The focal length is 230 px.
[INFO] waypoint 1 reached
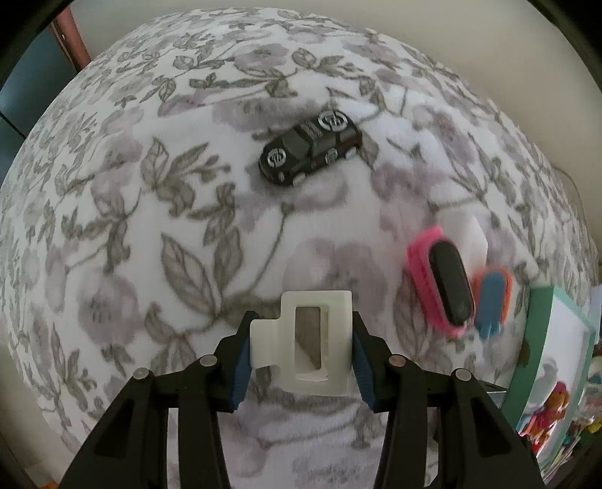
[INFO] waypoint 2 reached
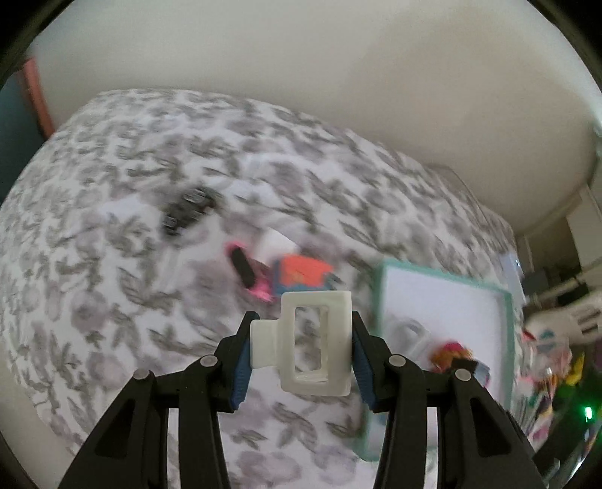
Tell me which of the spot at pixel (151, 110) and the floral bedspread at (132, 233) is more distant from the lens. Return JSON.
{"estimate": "spot at pixel (151, 110)"}
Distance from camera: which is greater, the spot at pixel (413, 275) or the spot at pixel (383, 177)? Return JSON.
{"estimate": "spot at pixel (383, 177)"}
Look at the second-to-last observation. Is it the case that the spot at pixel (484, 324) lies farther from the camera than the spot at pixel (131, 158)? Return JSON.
{"estimate": false}
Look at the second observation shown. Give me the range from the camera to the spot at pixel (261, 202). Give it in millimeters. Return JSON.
{"estimate_mm": 287}
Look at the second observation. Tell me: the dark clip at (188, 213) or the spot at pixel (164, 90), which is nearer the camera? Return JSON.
{"estimate": "dark clip at (188, 213)"}
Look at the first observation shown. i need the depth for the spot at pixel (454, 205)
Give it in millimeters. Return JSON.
{"estimate_mm": 139}
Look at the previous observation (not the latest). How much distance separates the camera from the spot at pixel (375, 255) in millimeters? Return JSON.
{"estimate_mm": 137}
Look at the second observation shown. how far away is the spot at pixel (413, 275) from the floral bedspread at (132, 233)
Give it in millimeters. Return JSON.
{"estimate_mm": 370}
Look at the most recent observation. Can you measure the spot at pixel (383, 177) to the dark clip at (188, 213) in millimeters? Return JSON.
{"estimate_mm": 302}
